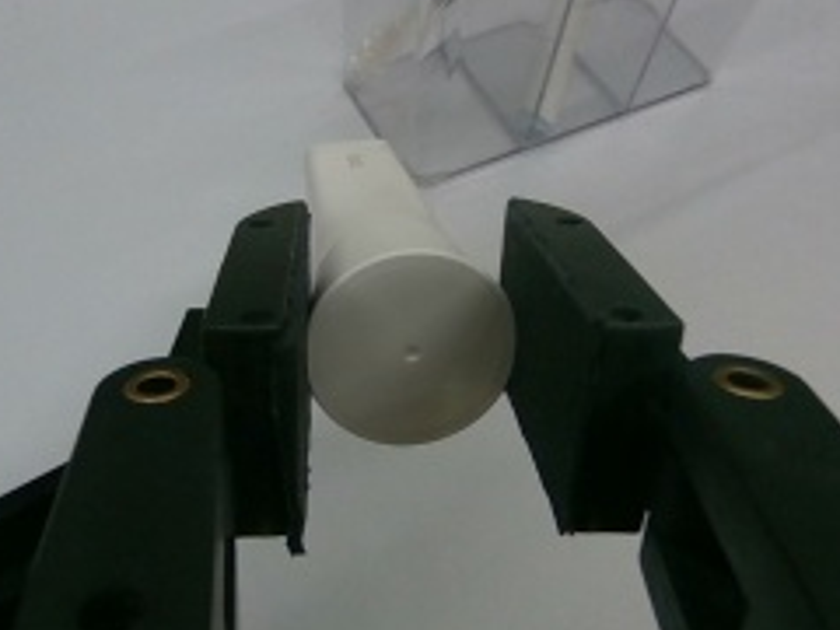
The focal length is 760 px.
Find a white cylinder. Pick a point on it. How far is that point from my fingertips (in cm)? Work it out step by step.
Where the fingertips would meet: at (421, 315), depth ≈ 11.2 cm
White cylinder: at (411, 316), depth ≈ 9.7 cm
Ahead = object depth - fingertip depth = 9.7 - 11.2 = -1.5 cm
Right of the fingertips ≈ -0.3 cm
Down from the fingertips ≈ 0.0 cm
Total distance = √(ahead² + right² + down²) = √((-1.5)² + (-0.3)² + 0.0²) = 1.5 cm
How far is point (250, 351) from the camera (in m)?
0.078
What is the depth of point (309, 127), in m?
0.267
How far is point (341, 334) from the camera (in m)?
0.097
